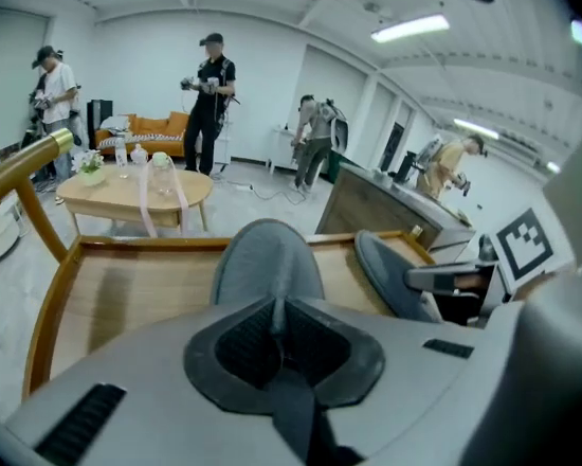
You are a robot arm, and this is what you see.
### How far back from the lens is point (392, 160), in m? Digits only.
4.0

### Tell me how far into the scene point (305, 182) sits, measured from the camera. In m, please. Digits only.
2.4

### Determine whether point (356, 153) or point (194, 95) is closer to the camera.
point (194, 95)

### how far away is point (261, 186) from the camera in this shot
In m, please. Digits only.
2.1

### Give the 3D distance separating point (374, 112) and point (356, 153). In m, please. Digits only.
1.1

